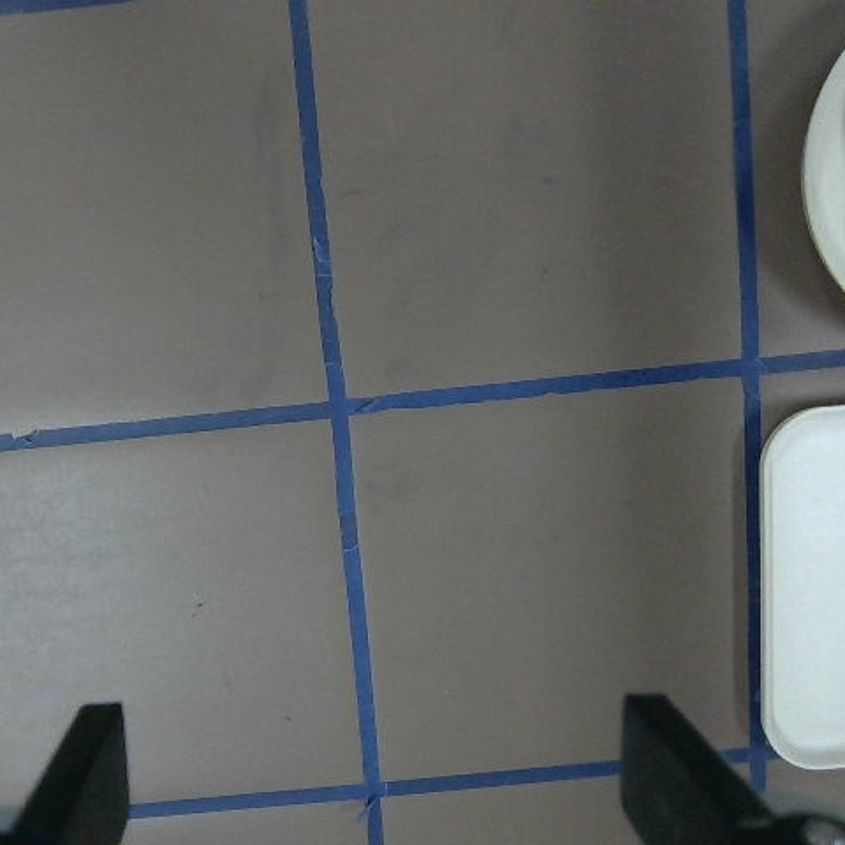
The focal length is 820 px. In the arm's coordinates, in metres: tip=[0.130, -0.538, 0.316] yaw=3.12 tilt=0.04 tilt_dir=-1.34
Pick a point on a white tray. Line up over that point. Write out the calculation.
White tray: pixel (815, 458)
Where the gripper would land: (335, 479)
Gap right in the image ≈ 0.281 m
Gap up in the image ≈ 0.007 m
Image right, in the arm's axes = (cos(yaw), sin(yaw)) = (cos(3.12), sin(3.12)) = (-1.000, 0.022)
Image up, in the arm's axes = (-sin(yaw), cos(yaw)) = (-0.022, -1.000)
Move = gap right * image right + gap up * image up = 0.281 * (-1.000, 0.022) + 0.007 * (-0.022, -1.000) = (-0.281, -0.001) m
New position = tip + move = (0.130, -0.538) + (-0.281, -0.001) = (-0.151, -0.539) m
Length of the move = sqrt((-0.281)^2 + (-0.001)^2) = 0.281 m
Lined up before moving (within 0.02 m)? 0.281 >= 0.02, so no
